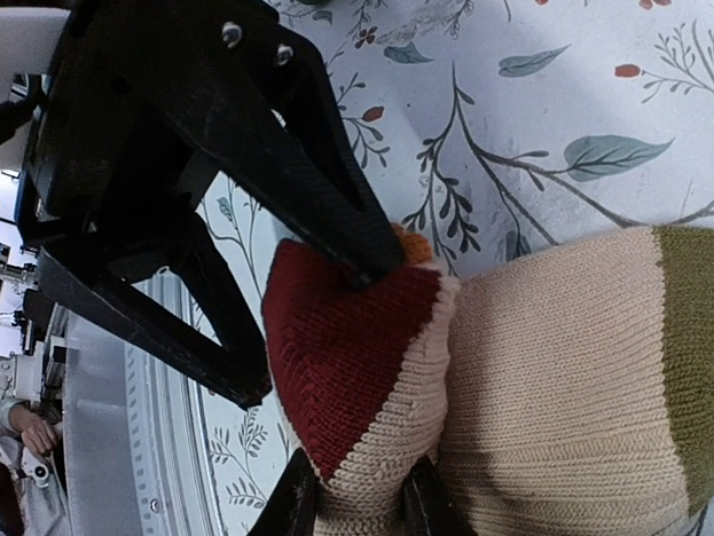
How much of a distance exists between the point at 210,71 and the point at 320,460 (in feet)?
0.256

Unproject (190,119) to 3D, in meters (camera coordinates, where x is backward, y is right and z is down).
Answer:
(-0.064, -0.031, -0.027)

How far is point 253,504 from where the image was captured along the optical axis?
149 mm

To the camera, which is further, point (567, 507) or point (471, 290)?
point (471, 290)

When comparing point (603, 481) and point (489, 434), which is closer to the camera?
point (603, 481)

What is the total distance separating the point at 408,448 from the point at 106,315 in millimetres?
85

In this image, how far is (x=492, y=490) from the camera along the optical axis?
7.8 cm

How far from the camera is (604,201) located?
89 millimetres

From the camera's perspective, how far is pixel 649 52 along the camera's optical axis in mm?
83

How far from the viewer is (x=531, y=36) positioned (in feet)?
0.367

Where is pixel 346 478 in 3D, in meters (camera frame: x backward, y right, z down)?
(-0.071, -0.002, 0.042)

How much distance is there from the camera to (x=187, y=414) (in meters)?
0.202

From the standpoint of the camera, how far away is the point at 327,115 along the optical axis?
95mm

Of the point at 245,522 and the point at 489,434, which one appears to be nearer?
the point at 489,434

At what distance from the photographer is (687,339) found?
57 mm

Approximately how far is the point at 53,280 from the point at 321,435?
0.088 meters

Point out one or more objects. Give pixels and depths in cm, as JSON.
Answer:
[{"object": "socks", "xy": [536, 369], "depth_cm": 8.0}]

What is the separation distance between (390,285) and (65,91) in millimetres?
90
